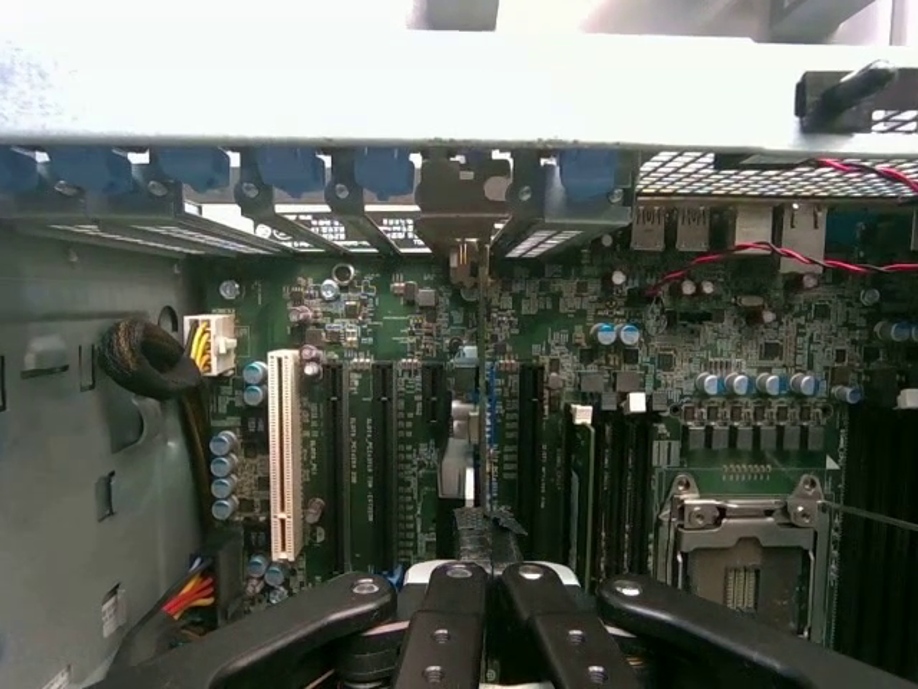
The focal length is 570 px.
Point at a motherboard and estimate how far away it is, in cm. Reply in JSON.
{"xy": [641, 395], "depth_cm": 22.2}
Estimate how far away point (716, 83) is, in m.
0.085
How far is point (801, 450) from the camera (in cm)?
24.4
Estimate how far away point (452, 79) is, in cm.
8.4
